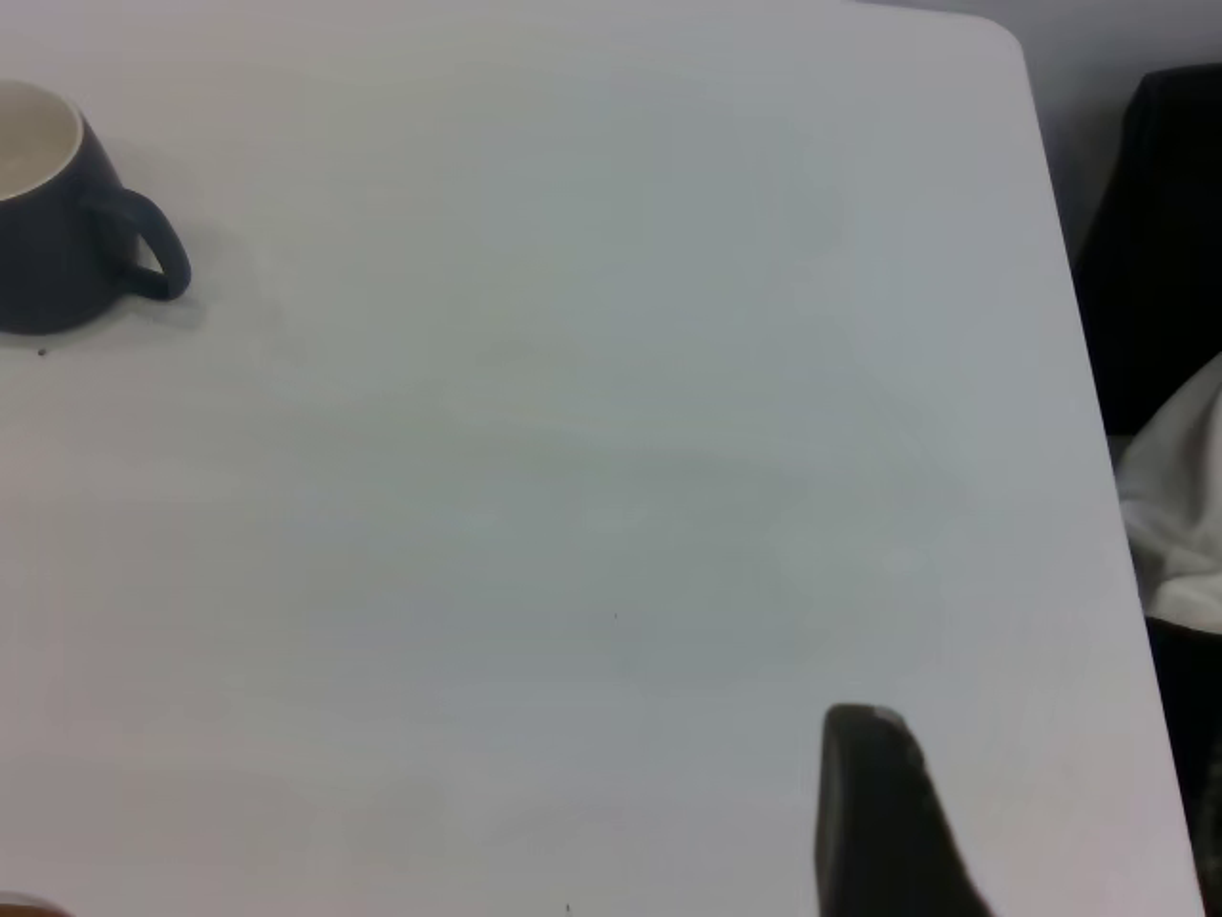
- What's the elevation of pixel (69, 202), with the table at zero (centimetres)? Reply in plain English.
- It's 7.8 cm up.
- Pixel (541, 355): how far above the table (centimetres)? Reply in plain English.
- Its height is 0.0 cm.
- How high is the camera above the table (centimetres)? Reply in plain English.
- It's 47.2 cm up.
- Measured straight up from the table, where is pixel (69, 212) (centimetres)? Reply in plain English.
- Its height is 7.4 cm.
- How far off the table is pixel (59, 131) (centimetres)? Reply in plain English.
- It's 7.8 cm up.
